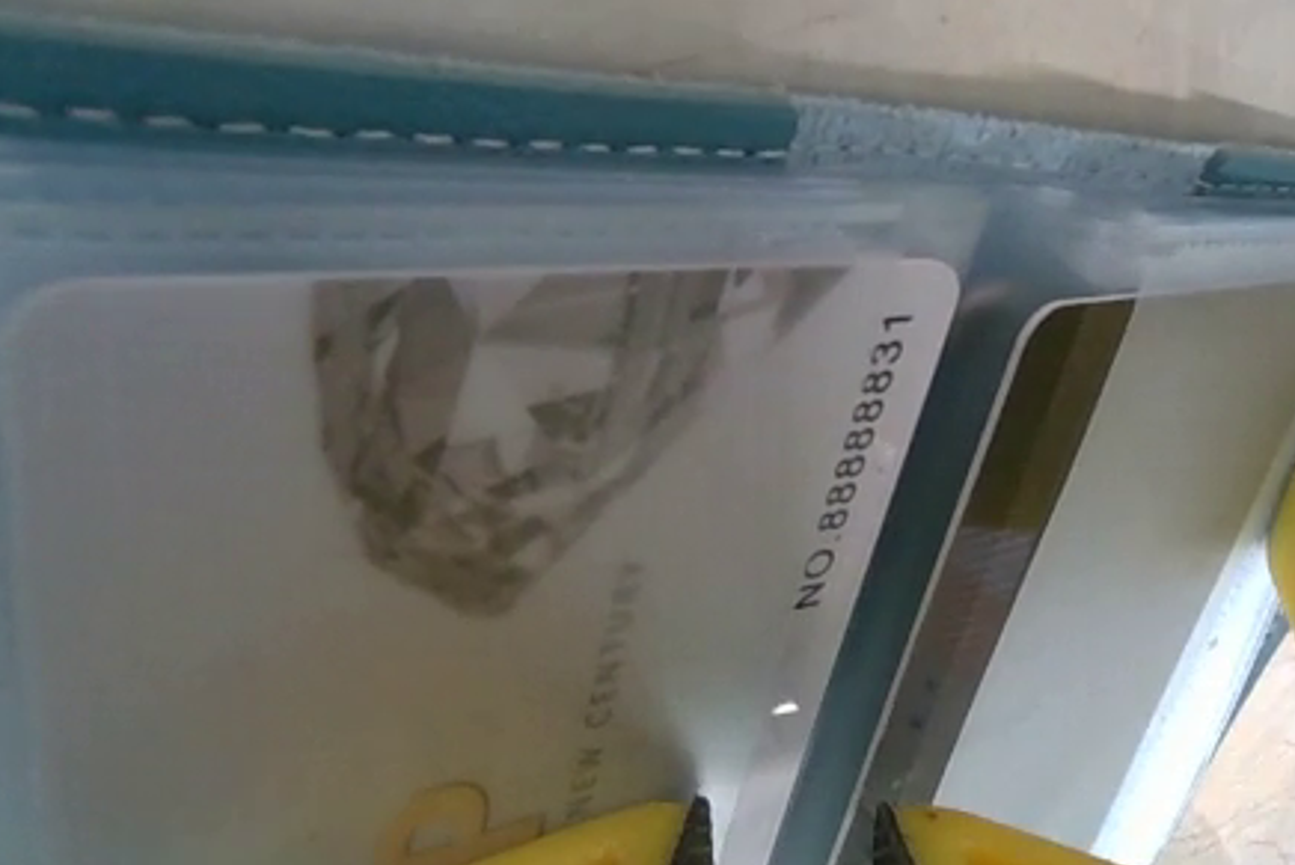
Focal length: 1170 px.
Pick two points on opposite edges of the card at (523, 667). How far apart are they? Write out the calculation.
Actual span ≈ 5.4 cm
Edge pixels: (21, 683), (831, 658)
Span in the image = √((831 − 21)² + (683 − 658)²) = 810 px
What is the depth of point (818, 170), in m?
0.077
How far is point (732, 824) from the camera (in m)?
0.095
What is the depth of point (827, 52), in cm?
7.4
